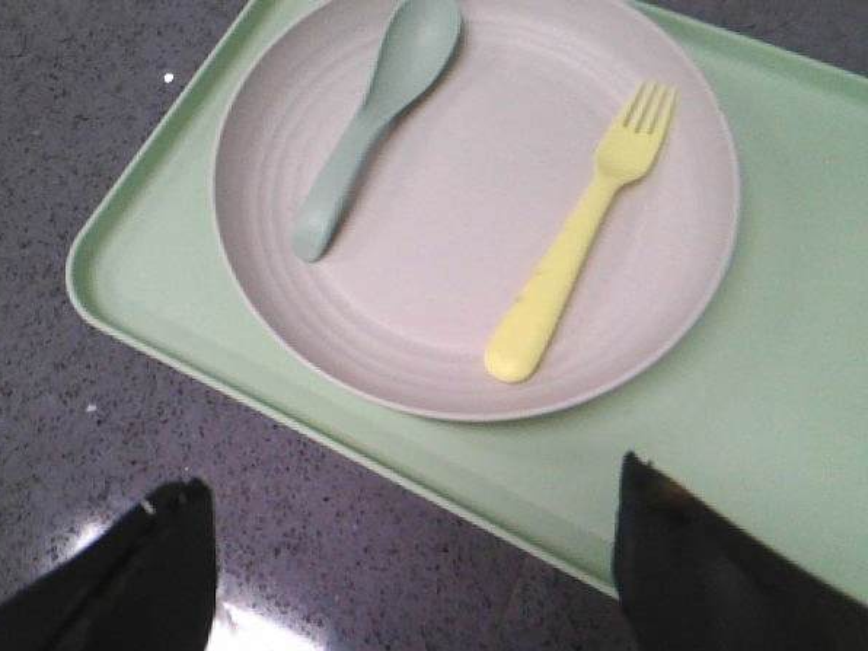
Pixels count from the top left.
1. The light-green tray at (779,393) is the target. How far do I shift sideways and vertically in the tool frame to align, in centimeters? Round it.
To line the gripper up with the light-green tray at (779,393) in its own frame, it should move 15 centimeters to the right and 6 centimeters down.
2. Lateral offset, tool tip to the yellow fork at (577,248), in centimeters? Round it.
That's 7 centimeters to the right.
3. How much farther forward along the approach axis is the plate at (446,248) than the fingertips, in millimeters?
223 millimeters in the pointing direction.
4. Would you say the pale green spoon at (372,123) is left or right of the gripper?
Looks like left.
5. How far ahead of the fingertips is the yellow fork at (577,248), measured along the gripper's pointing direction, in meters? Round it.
0.21 meters along the approach axis.
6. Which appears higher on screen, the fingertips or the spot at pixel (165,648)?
In the photo, the fingertips appear higher than the spot at pixel (165,648).
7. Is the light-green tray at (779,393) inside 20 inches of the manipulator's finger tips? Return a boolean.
true
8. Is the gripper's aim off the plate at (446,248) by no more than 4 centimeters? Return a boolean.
true
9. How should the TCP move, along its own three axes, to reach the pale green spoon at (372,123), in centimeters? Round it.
Move 2 centimeters to the left, 4 centimeters up and 27 centimeters forward.
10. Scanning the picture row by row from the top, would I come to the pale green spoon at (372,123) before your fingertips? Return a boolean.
True.
